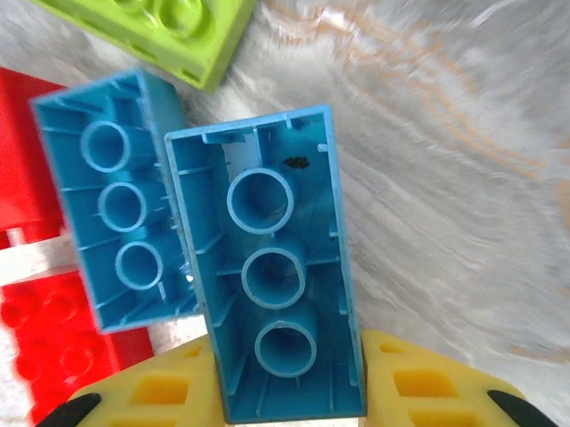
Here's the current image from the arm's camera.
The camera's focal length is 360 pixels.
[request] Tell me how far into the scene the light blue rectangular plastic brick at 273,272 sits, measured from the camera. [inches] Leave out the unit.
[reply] 3.5
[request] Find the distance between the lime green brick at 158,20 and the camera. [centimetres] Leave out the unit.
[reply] 9.8
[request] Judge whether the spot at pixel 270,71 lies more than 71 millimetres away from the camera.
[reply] yes
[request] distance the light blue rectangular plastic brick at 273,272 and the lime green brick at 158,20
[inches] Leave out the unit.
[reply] 2.9
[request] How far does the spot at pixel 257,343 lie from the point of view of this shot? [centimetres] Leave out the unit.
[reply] 8.2
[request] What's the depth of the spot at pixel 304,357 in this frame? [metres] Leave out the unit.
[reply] 0.083
